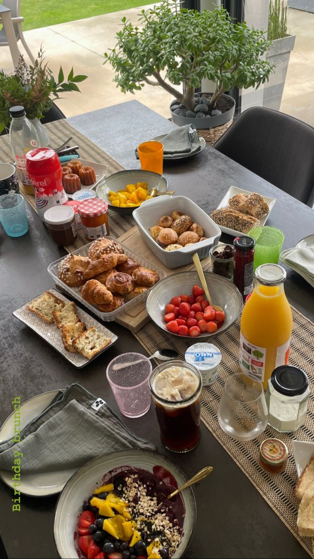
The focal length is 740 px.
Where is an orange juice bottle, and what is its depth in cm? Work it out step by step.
Pixel: (265, 325)
Edges: (264, 389), (272, 263)
Apparent size = √((272 − 264)² + (389 − 263)²) = 126 px
True size ≈ 20.6 cm
Distance from the camera = focal length × true size ÷ apparent size = 740 × 20.6 ÷ 126 = 121.0 cm
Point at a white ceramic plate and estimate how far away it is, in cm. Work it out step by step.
Pixel: (55, 332)
Edges: (13, 311), (106, 349)
Apparent size = √((106 − 13)² + (349 − 311)²) = 100 px
True size ≈ 19.5 cm
Distance from the camera = focal length × true size ÷ apparent size = 740 × 19.5 ÷ 100 = 144.3 cm
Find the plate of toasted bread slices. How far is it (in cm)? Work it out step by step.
Pixel: (66, 327)
Edges: (25, 303), (103, 350)
Apparent size = √((103 − 25)² + (350 − 303)²) = 91 px
True size ≈ 17.7 cm
Distance from the camera = focal length × true size ÷ apparent size = 740 × 17.7 ÷ 91 = 143.9 cm
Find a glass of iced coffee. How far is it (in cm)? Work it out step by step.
Pixel: (177, 403)
Edges: (172, 361), (181, 452)
Apparent size = √((181 − 172)² + (452 − 361)²) = 91 px
True size ≈ 14.6 cm
Distance from the camera = focal length × true size ÷ apparent size = 740 × 14.6 ÷ 91 = 118.7 cm
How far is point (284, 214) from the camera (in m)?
1.681
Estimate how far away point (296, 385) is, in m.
1.158
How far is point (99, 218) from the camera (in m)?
1.628
